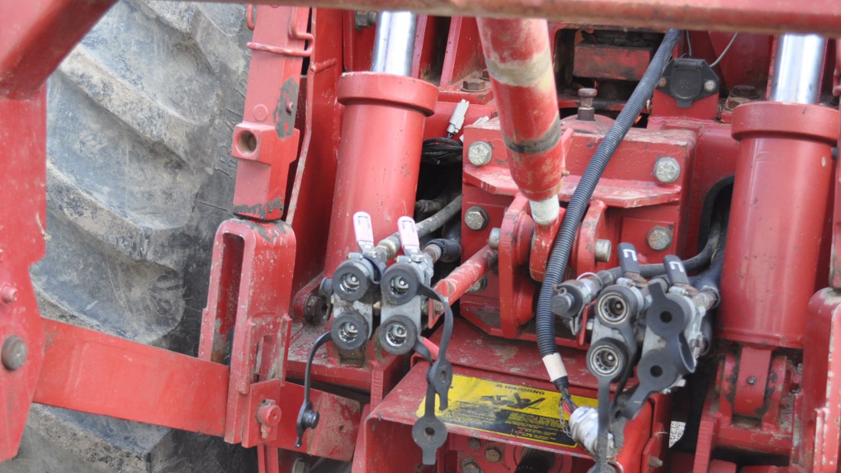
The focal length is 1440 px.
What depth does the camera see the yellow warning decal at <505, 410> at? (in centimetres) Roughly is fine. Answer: 181 cm
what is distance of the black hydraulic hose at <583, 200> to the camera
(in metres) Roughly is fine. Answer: 1.75 m
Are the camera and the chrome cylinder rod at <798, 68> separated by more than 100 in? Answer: no
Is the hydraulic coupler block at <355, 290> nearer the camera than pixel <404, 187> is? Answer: yes
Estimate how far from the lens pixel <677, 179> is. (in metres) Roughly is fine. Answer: 1.82 m
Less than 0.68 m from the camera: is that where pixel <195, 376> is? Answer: no
